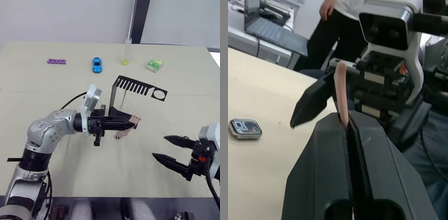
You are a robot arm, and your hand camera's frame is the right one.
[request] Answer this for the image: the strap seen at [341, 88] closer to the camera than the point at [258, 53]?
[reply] Yes
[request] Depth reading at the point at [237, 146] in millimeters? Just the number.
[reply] 334
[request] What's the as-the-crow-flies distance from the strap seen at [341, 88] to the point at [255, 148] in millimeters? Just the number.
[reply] 283
